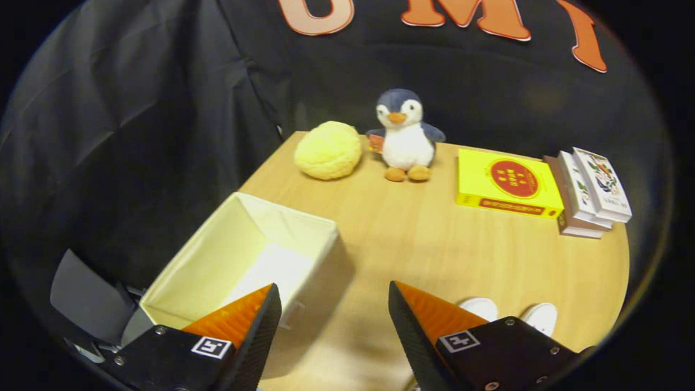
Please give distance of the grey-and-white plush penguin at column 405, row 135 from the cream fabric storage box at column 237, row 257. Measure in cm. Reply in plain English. Straight-line distance, the grey-and-white plush penguin at column 405, row 135 to the cream fabric storage box at column 237, row 257: 43.8 cm.
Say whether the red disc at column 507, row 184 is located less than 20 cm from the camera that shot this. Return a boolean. False
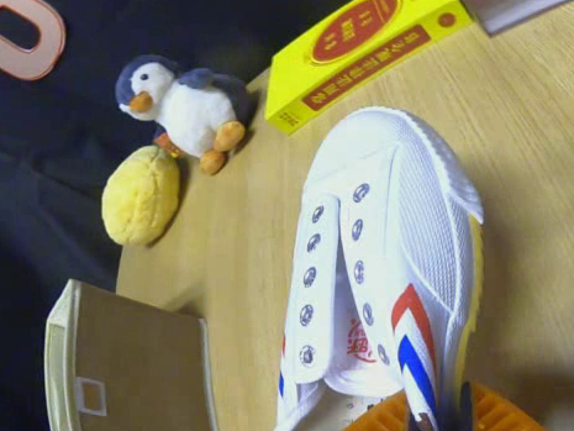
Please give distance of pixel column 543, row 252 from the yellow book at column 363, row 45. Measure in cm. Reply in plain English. Straight-line distance, pixel column 543, row 252 to the yellow book at column 363, row 45: 31.9 cm.
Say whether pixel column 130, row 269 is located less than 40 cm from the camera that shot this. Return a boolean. False
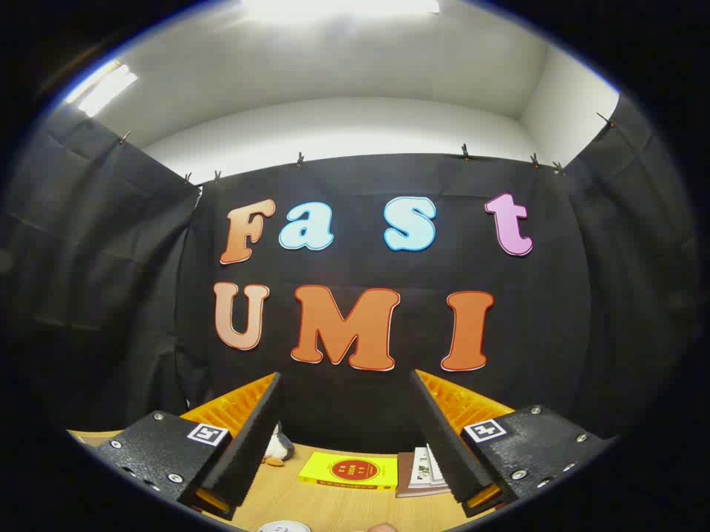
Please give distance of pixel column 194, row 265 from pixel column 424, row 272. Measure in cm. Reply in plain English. Straight-line distance, pixel column 194, row 265 to pixel column 424, row 272: 105.0 cm.
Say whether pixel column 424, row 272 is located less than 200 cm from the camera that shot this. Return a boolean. True
